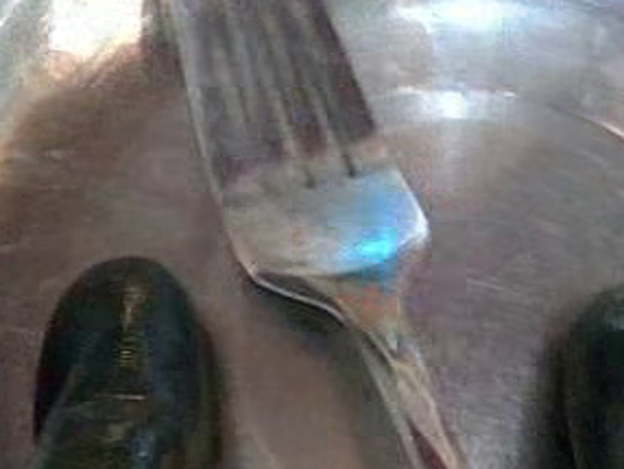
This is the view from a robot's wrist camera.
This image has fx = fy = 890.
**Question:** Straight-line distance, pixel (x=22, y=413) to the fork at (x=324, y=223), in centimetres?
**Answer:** 4.3

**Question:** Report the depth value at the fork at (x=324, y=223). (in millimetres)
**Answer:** 113

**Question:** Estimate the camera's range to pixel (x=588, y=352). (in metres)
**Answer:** 0.099

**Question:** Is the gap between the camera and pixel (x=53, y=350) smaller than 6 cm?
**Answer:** Nope

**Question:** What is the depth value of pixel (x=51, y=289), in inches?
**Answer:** 4.4

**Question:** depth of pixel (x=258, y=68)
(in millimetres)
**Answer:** 123

